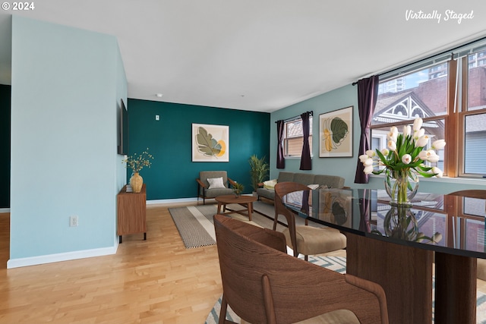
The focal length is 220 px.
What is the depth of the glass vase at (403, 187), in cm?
137.5
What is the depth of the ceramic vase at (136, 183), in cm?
299.2
